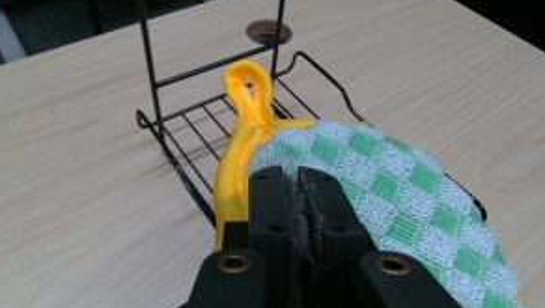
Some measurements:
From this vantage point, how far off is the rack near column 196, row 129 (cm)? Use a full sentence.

The depth at the rack near column 196, row 129 is 34.4cm.

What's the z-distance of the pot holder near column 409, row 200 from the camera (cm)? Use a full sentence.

In this image, the depth of the pot holder near column 409, row 200 is roughly 14.1cm.

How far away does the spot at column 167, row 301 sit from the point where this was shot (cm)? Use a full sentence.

The distance from the camera to the spot at column 167, row 301 is 24.5cm.

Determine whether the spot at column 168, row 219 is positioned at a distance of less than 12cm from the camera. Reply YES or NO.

NO

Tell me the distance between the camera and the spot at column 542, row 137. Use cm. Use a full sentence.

The picture puts the spot at column 542, row 137 at a depth of 38.1cm.

